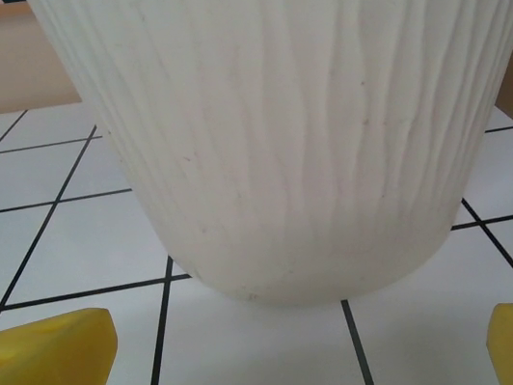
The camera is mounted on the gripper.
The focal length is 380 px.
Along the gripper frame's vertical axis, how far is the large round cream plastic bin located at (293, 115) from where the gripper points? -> Up: 0.036 metres.
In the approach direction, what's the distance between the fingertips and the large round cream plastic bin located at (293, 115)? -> About 0.060 metres.
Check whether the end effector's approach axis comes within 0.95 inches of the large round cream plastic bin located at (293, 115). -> No
